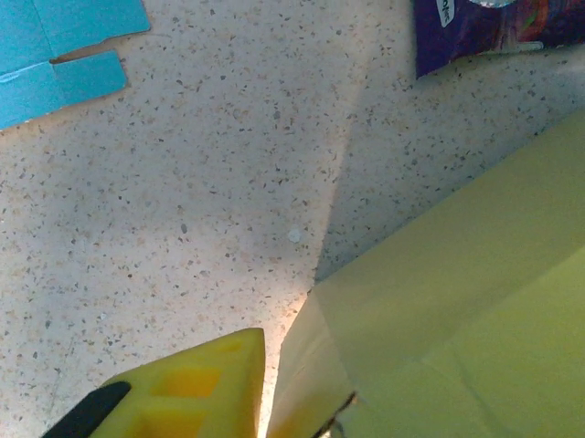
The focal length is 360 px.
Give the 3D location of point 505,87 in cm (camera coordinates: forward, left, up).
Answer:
(21.2, -12.9, 7.9)

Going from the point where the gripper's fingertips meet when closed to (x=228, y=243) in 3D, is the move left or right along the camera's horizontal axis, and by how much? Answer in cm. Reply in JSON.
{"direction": "left", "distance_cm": 3.8}

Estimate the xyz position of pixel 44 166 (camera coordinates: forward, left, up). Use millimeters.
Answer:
(206, 145, 30)

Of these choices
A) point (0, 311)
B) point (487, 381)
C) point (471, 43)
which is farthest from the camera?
point (0, 311)

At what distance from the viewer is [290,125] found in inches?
8.24

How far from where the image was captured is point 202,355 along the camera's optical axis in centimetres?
7.4

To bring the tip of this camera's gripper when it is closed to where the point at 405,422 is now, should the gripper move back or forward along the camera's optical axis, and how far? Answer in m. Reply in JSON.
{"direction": "back", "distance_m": 0.036}

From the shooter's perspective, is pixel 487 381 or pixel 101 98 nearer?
pixel 487 381

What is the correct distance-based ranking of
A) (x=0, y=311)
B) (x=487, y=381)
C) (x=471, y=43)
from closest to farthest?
1. (x=487, y=381)
2. (x=471, y=43)
3. (x=0, y=311)

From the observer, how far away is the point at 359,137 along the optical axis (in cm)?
21.0

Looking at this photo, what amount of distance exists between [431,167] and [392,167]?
0.024 m

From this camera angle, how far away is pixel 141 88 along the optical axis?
20.9cm

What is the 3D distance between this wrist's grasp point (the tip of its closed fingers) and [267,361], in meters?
0.122

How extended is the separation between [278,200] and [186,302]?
7.9cm

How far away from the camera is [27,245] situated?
0.204 m

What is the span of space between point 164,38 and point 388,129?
0.143m

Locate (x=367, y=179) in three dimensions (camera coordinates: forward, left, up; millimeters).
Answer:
(209, -44, 23)

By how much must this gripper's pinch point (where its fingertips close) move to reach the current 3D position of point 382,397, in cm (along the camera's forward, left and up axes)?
(-3.3, -1.4, 0.4)

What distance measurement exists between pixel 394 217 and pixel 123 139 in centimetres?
16.5

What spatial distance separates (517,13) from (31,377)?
331 millimetres

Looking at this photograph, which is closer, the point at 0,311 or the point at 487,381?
the point at 487,381

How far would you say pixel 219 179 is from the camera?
207 mm

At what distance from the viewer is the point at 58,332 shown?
0.202 metres

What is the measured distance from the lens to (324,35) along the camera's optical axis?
212 millimetres

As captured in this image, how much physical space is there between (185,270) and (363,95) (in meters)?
0.147

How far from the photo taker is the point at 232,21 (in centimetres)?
21.1

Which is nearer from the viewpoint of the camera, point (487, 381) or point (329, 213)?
point (487, 381)
